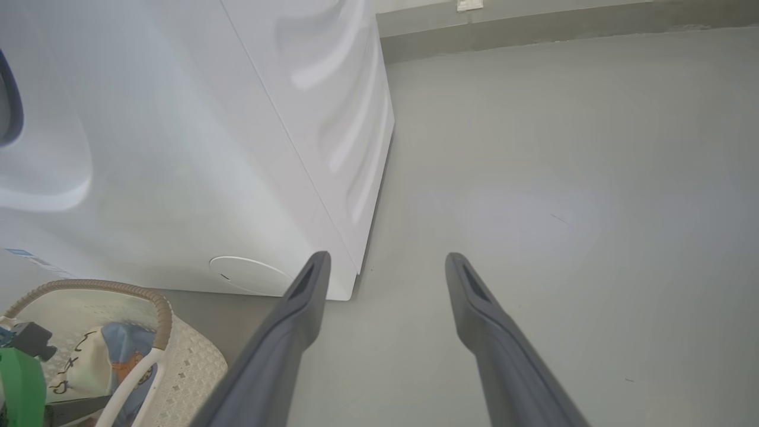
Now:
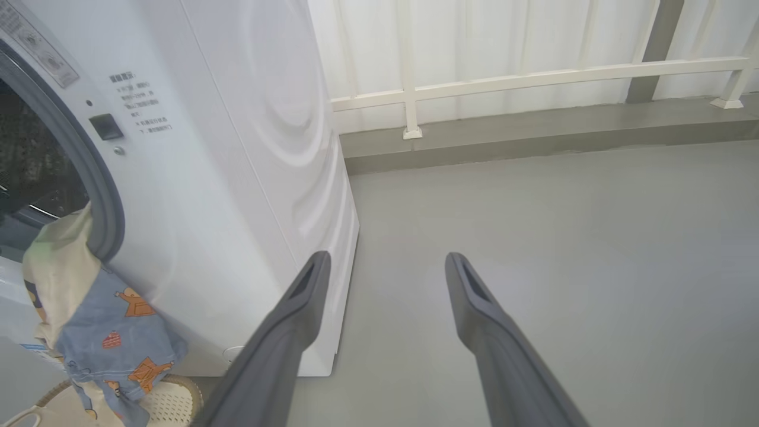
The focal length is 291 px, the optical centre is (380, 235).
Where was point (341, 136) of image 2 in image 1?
[379, 16]
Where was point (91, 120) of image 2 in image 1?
out of view
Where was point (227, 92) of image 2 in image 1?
out of view
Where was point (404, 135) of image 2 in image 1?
[459, 6]
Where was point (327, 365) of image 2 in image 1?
[346, 288]
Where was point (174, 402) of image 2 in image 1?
[157, 319]
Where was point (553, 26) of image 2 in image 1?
out of view
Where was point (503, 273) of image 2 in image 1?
[595, 181]
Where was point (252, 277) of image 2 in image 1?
[202, 136]
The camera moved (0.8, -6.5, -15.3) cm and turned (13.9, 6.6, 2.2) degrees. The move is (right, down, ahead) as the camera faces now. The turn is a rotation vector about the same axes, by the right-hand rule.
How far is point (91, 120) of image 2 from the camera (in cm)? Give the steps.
Same point in image 1: out of view, so can't triangulate
Depth by eye: about 24.8 cm
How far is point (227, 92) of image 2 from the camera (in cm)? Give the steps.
Same point in image 1: out of view, so can't triangulate
Depth by eye: about 27.3 cm
